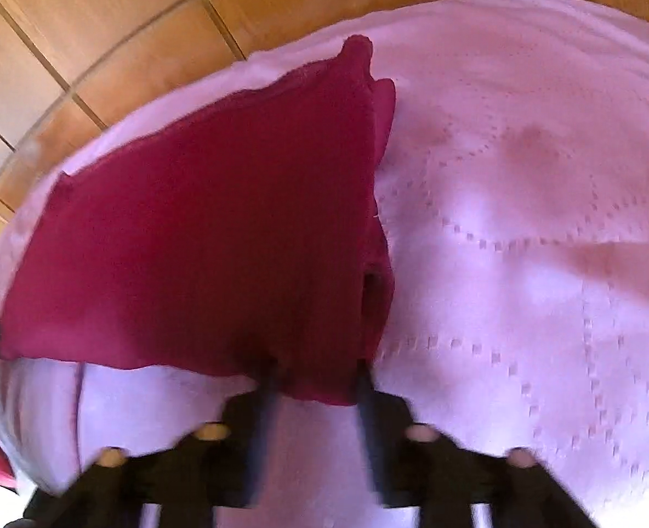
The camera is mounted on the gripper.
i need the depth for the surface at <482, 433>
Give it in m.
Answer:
Depth: 0.097 m.
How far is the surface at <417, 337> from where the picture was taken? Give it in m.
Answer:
Estimated at 0.122 m.
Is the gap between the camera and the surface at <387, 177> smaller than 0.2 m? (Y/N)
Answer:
Y
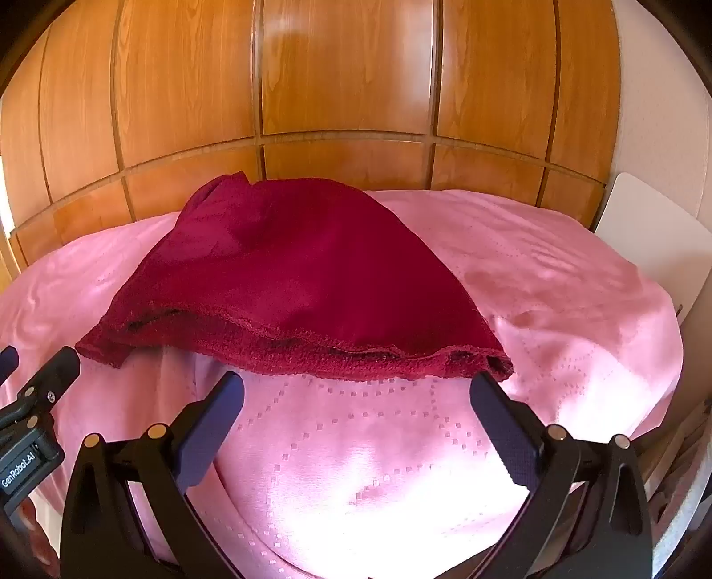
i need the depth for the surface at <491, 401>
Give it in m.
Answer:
Depth: 0.086 m.
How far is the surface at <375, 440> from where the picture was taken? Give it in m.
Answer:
Estimated at 0.169 m.
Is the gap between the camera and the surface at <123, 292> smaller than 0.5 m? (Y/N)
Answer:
Y
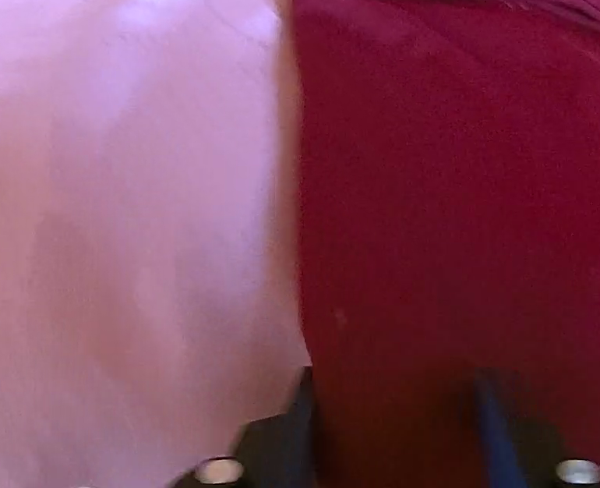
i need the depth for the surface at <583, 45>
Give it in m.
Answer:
Depth: 0.220 m.
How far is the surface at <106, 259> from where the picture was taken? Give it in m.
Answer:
Estimated at 0.138 m.
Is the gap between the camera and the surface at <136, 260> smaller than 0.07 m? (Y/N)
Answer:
N
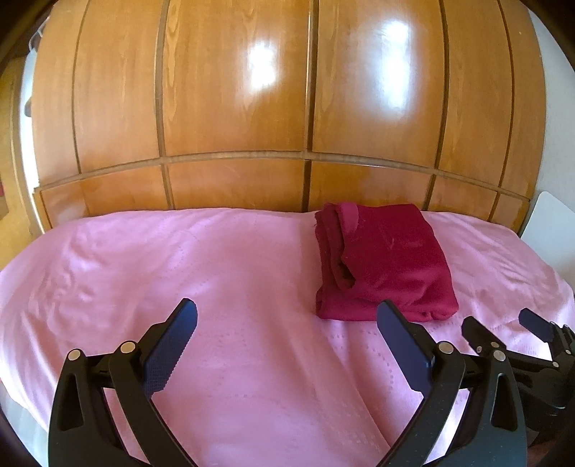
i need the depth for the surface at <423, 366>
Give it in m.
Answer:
Depth: 0.061 m.
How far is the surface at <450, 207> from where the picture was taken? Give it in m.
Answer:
Estimated at 0.548 m.
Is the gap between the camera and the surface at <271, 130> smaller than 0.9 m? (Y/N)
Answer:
Y
